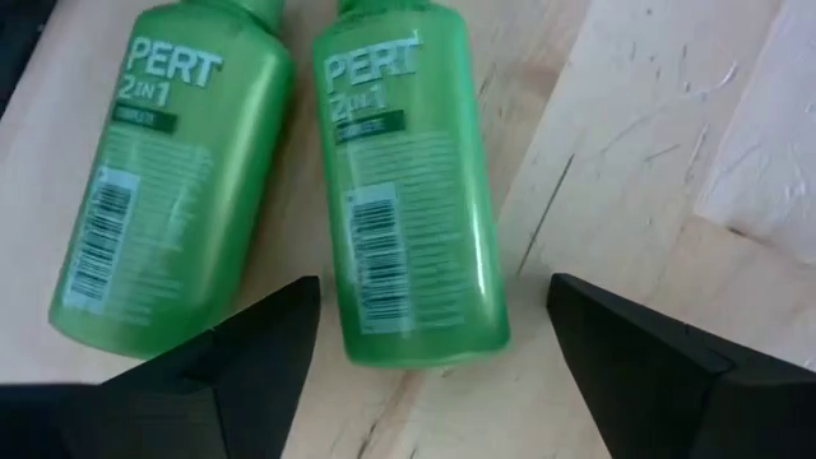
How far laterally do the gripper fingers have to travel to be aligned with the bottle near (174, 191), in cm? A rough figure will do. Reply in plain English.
I need to move sideways to line up with the bottle near (174, 191), and the move is 6 centimetres to the left.
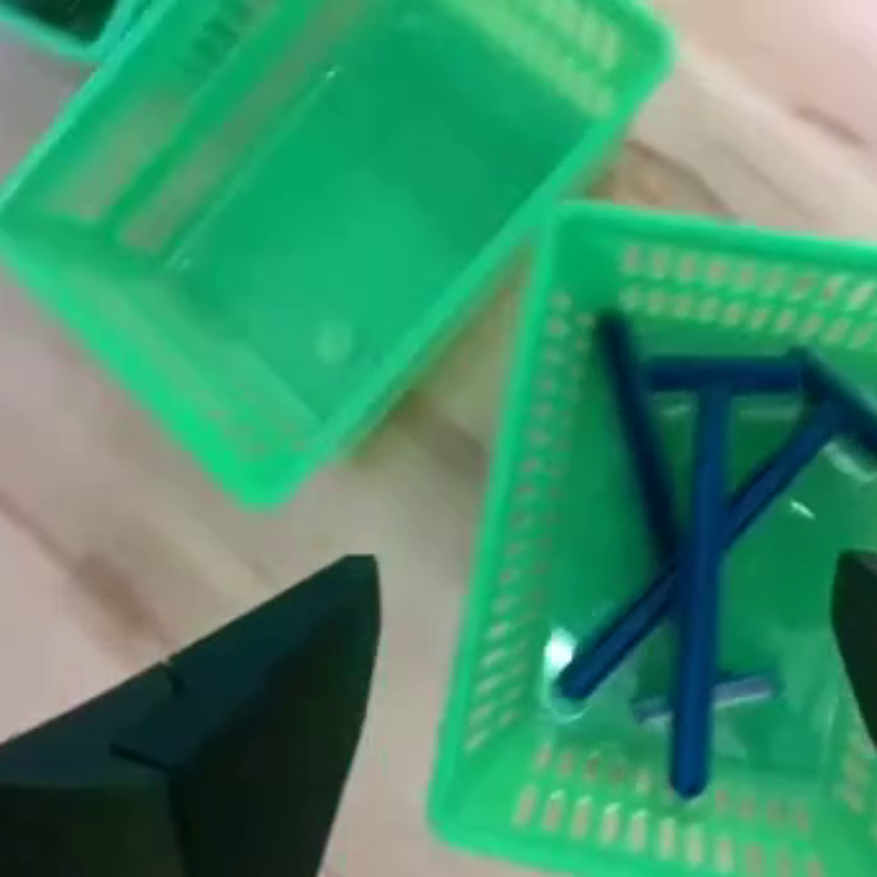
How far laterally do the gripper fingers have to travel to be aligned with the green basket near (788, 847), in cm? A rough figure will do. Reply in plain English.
I need to move sideways to line up with the green basket near (788, 847), and the move is 5 centimetres to the right.
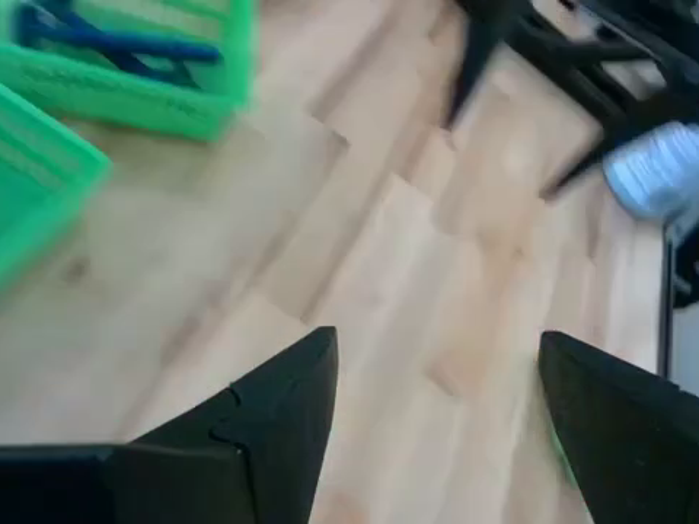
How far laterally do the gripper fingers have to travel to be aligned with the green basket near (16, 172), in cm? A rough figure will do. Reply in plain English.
I need to move sideways to line up with the green basket near (16, 172), and the move is 22 centimetres to the left.
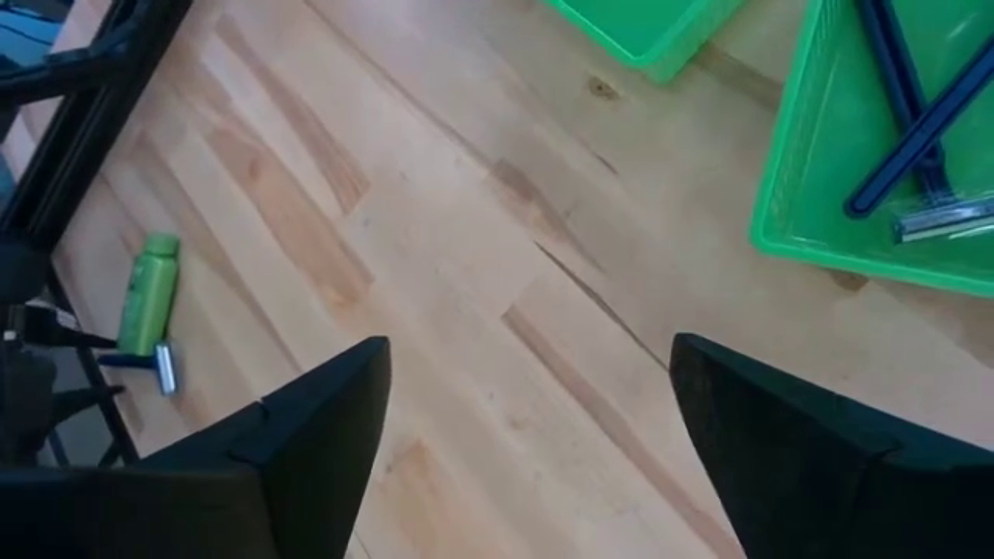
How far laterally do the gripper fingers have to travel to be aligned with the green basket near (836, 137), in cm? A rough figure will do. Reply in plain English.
I need to move sideways to line up with the green basket near (836, 137), and the move is 14 centimetres to the right.
